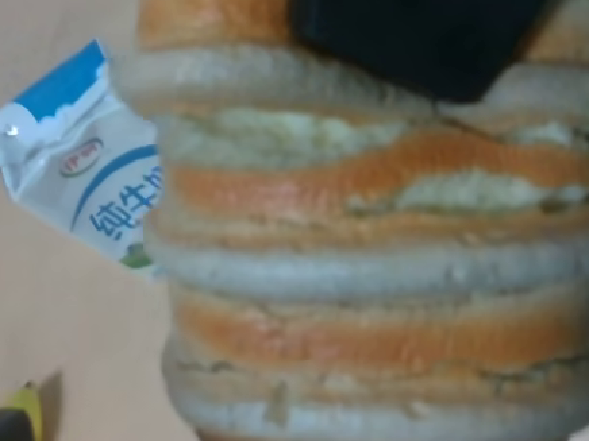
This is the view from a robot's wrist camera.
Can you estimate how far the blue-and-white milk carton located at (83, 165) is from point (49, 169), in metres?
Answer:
0.013 m
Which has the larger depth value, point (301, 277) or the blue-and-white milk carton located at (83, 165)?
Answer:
the blue-and-white milk carton located at (83, 165)
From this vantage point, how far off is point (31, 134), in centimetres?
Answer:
35.4 cm
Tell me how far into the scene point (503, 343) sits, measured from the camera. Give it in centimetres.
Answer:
9.9 cm
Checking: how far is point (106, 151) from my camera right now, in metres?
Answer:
0.352 m
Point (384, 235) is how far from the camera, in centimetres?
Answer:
9.6 cm
